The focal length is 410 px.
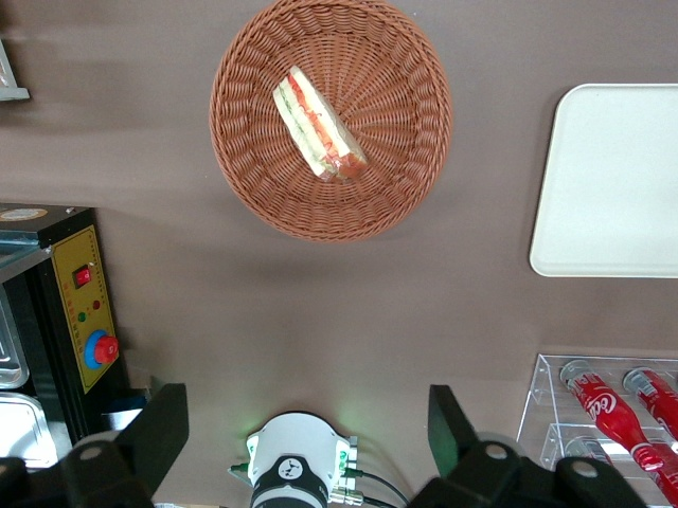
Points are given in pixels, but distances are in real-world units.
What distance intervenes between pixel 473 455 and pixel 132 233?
0.627 meters

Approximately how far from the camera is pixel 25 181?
0.592 meters

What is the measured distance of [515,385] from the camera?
70.0cm

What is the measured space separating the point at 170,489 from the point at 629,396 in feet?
2.861

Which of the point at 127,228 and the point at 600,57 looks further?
the point at 127,228

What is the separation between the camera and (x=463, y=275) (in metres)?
0.626

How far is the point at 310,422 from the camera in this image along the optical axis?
2.317 feet

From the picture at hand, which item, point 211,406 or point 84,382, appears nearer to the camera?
point 84,382

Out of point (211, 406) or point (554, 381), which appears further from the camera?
point (211, 406)

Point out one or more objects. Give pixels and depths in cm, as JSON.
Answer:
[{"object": "basket", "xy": [265, 191], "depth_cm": 55.5}, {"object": "tray", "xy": [613, 180], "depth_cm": 56.2}, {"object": "sandwich", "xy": [318, 126], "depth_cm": 45.3}]

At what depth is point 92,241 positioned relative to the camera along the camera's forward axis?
59.9 cm

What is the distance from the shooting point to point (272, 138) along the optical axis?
0.547m

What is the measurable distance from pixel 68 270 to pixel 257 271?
0.829 ft

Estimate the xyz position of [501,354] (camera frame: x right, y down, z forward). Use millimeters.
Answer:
(264, 156, 677)

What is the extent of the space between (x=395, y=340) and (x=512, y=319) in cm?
18.8

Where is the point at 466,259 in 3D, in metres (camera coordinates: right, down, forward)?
(0.187, 0.000, 0.616)

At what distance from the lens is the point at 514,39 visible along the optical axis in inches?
19.81

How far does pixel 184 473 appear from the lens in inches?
31.77
